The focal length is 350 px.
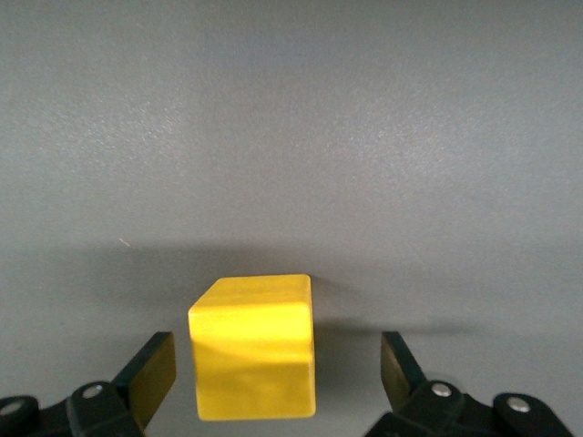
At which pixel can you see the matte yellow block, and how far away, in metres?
(256, 350), 0.132 metres

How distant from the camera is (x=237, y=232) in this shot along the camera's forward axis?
7.25 inches

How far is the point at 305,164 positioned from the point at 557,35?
139mm

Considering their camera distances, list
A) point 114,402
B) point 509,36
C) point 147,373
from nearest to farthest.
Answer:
point 114,402
point 147,373
point 509,36

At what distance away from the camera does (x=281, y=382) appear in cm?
13.3

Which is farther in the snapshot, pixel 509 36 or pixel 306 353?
pixel 509 36

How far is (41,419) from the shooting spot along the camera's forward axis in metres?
0.100

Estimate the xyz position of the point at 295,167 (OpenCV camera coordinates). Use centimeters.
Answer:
(0.1, -2.7, 18.1)

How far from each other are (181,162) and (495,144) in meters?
0.160

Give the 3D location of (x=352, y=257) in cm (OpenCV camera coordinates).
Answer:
(3.1, 1.9, 18.4)

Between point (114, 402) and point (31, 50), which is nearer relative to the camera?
point (114, 402)

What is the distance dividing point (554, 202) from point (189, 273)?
193 mm

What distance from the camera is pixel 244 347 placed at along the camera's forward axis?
5.18 inches

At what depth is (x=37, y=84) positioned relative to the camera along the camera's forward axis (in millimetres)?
180

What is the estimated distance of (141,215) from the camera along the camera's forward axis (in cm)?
18.5

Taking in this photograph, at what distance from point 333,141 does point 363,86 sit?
3.1 centimetres

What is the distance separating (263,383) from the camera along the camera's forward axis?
13.3 cm

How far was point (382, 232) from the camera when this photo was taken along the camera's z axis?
183 mm
